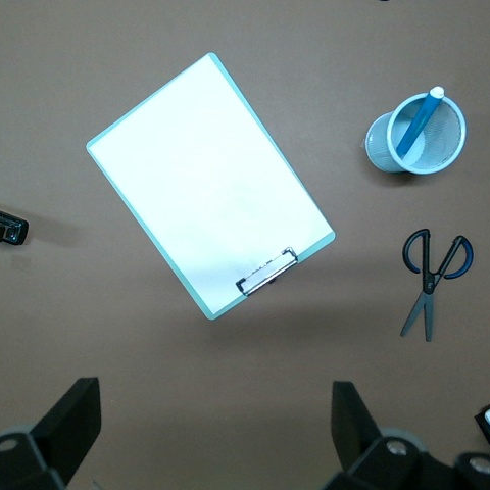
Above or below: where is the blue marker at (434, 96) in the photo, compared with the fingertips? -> Above.
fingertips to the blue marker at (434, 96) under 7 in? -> No.
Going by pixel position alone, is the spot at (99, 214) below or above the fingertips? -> Above.
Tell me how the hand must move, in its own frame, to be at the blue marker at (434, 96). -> 8.5 in right / 7.5 in up / 11.0 in forward.
